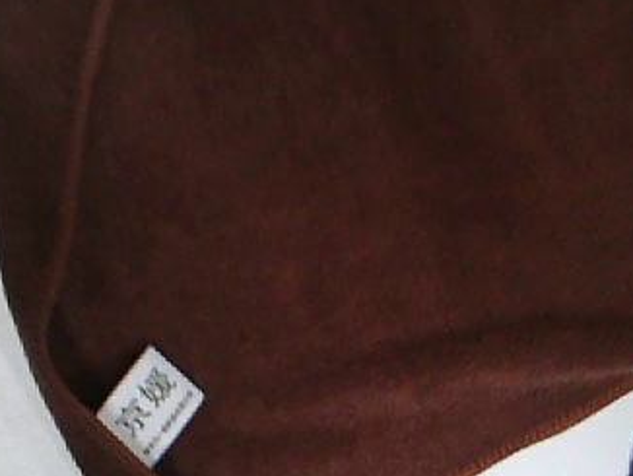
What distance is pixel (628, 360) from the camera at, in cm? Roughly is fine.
It's roughly 35 centimeters from the lens.
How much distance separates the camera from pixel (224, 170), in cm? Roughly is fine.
Its depth is about 33 centimeters.
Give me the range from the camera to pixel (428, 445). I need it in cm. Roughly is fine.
Approximately 35 centimeters.
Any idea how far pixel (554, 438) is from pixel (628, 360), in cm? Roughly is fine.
Estimated: 4 centimeters.
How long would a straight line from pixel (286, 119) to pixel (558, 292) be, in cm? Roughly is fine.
My estimate is 12 centimeters.
